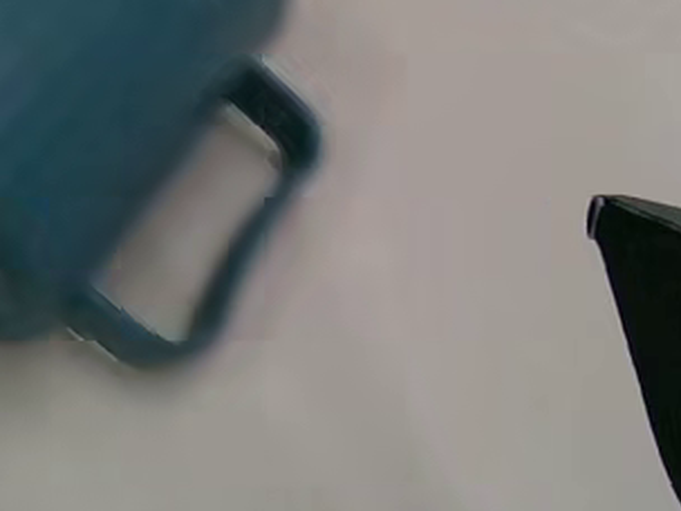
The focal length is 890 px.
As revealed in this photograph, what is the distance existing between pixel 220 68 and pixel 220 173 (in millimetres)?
39

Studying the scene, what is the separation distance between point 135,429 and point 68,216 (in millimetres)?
52

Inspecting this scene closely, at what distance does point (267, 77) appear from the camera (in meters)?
0.23

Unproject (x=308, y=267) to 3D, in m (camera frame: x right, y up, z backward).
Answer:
(-0.008, -0.002, -0.212)

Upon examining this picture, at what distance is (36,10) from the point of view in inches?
6.11

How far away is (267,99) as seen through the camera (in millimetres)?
229

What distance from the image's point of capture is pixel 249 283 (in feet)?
0.68

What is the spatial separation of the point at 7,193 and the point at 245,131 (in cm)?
9.3

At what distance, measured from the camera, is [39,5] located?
156 mm

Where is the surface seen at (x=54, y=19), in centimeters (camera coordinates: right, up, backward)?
(-5.3, 4.4, -15.7)

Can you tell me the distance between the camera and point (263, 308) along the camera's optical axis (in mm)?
206

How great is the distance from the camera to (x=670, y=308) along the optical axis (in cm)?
9.0

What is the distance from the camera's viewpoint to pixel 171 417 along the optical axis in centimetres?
19.0

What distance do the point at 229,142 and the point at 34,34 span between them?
81 millimetres

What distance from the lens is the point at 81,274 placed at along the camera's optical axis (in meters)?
0.17

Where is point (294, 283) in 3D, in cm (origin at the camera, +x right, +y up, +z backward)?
(-1.1, -0.6, -20.9)

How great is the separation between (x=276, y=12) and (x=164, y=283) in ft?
0.23
